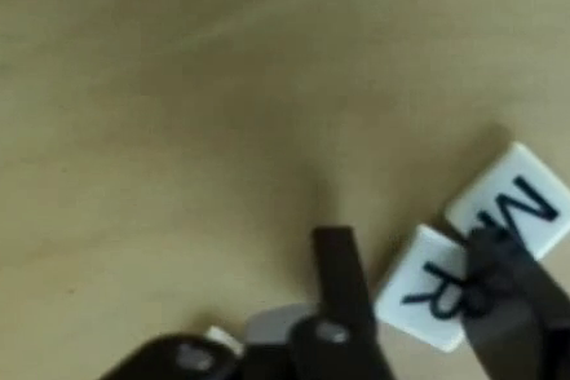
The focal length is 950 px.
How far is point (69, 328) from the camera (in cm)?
17.7
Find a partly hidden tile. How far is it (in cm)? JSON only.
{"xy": [517, 202], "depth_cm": 16.9}
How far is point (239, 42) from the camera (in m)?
0.163
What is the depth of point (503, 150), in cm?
17.0
